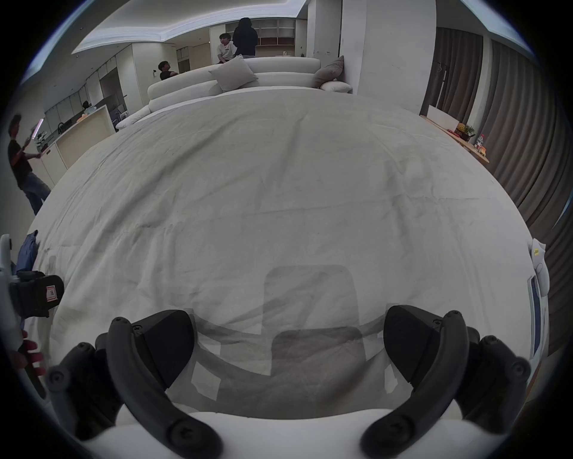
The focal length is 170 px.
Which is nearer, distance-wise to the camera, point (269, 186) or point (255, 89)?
point (269, 186)

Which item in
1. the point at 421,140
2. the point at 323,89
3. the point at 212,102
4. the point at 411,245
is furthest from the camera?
the point at 323,89

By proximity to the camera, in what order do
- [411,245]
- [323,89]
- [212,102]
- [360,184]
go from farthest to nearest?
[323,89]
[212,102]
[360,184]
[411,245]

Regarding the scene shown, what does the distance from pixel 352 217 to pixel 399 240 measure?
2.86 inches

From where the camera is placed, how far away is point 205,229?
8.00 inches

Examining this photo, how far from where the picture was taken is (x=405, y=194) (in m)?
0.225

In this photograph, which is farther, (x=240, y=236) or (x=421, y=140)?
(x=421, y=140)

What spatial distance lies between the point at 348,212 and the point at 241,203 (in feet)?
0.464

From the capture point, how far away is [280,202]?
0.220 m

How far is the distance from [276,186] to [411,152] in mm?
307

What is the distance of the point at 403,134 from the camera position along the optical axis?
31.1cm

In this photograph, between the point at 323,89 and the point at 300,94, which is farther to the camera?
the point at 323,89

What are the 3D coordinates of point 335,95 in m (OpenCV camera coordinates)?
(0.181, -0.491, 0.482)

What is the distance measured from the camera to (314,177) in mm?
238

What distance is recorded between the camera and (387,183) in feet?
0.768

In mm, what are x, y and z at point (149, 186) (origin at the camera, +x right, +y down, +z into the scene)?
(-251, -80, 241)

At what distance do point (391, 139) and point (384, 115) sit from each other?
0.151 metres

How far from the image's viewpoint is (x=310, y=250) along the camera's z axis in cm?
19.1

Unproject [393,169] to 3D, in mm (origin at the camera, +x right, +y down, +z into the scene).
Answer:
(189, -106, 250)

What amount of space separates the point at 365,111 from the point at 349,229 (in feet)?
1.262

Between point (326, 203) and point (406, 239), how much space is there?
0.403 ft

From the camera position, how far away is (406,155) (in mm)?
271

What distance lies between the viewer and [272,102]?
0.393 m
